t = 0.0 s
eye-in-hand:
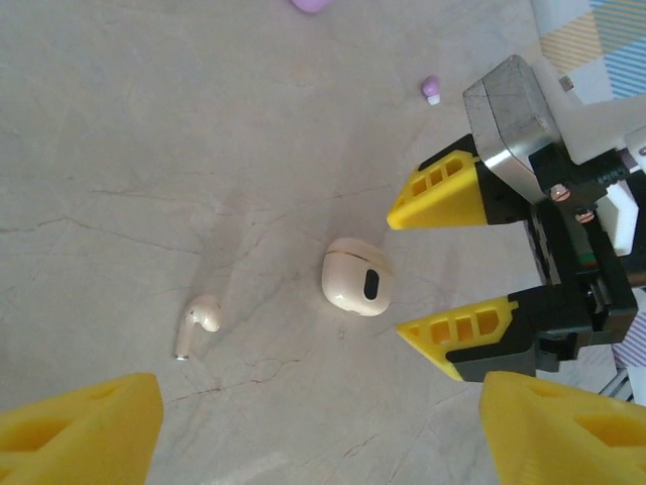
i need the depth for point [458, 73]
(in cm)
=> 44.7 cm
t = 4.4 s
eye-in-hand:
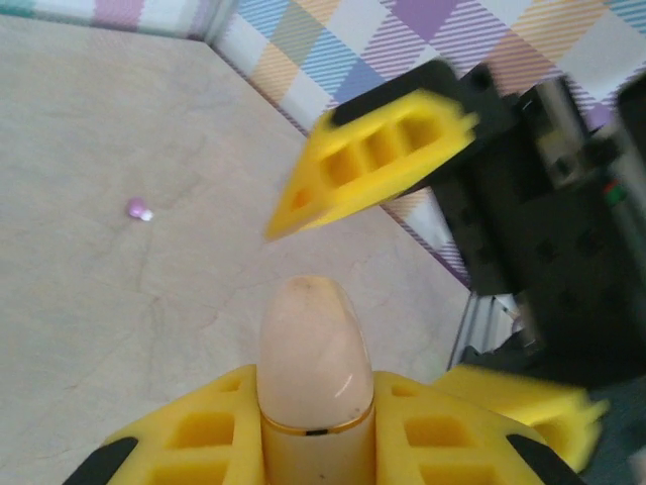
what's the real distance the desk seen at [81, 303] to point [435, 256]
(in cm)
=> 62.9 cm
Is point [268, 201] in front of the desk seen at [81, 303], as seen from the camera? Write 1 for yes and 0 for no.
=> 0
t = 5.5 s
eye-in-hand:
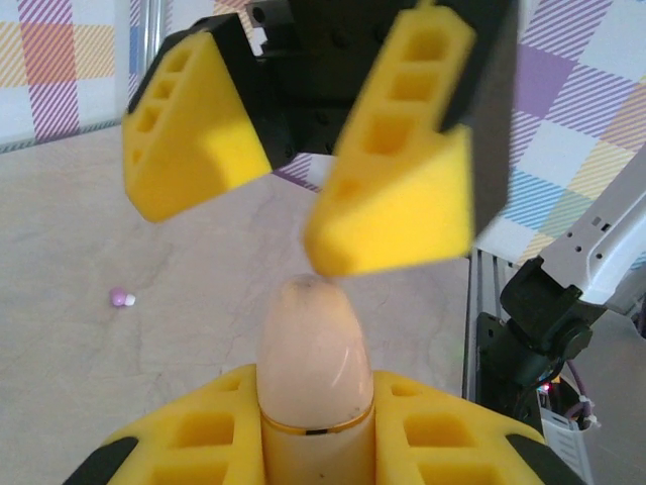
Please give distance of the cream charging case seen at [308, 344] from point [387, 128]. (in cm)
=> 4.8 cm
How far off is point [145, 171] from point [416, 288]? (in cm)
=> 51.7 cm
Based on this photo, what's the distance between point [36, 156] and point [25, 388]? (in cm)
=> 42.2 cm
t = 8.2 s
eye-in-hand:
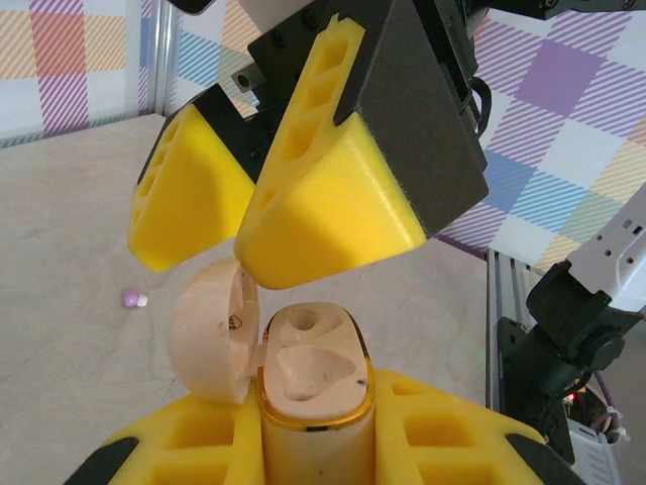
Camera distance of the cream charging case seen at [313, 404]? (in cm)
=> 6.3 cm
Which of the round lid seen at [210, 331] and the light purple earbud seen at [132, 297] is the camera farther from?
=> the light purple earbud
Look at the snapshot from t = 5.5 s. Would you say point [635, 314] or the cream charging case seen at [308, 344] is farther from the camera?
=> point [635, 314]
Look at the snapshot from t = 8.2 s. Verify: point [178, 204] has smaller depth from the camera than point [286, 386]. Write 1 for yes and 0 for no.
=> 0
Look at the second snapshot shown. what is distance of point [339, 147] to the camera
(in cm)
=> 10.9 cm
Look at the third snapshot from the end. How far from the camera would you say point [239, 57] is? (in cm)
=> 82.7 cm
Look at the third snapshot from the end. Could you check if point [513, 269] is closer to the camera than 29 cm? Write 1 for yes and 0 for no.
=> 1
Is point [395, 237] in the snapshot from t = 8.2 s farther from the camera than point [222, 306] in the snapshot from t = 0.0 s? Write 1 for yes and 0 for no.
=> 0
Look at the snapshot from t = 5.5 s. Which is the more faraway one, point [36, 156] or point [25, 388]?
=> point [36, 156]
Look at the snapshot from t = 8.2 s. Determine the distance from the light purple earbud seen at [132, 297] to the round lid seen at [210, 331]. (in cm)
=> 36.1 cm
